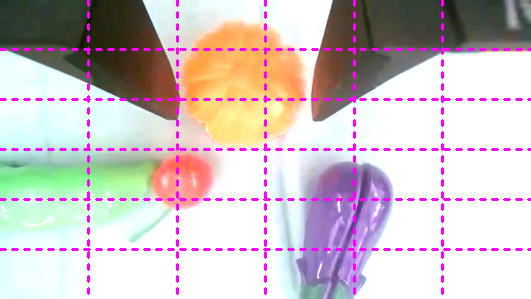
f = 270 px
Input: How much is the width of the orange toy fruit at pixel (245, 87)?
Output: 49 millimetres
